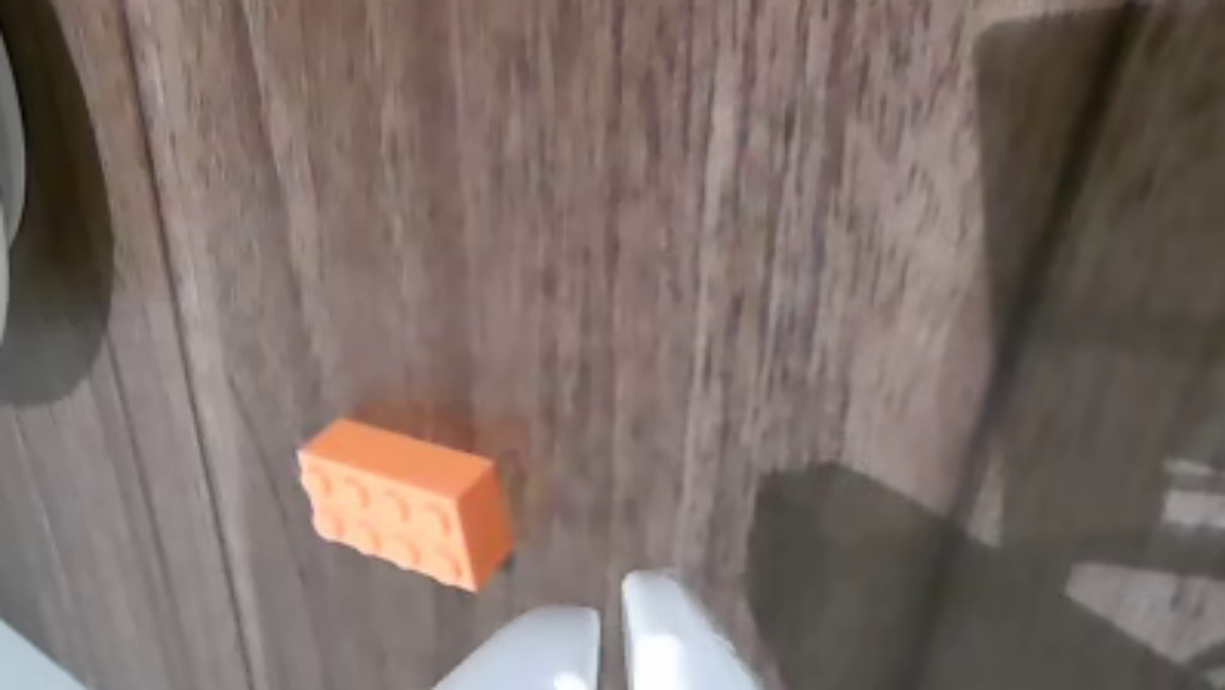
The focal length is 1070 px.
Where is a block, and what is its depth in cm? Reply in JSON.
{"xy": [417, 506], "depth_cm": 16.9}
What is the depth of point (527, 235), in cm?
14.6
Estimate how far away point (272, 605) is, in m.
0.242
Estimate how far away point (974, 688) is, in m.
0.132
